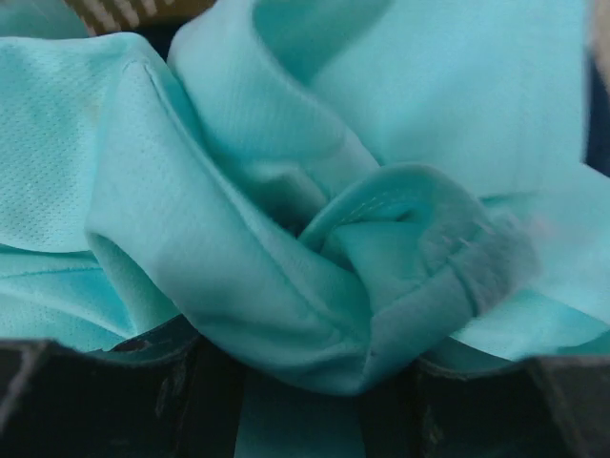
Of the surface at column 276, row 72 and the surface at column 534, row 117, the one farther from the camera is the surface at column 534, row 117.
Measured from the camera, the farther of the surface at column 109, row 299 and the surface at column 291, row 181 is the surface at column 109, row 299.
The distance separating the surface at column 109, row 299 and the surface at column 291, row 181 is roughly 7 cm.
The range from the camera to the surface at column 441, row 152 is 11 cm.
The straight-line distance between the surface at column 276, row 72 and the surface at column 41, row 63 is 6 cm.
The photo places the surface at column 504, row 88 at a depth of 11 cm.
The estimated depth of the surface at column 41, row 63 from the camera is 9 cm.
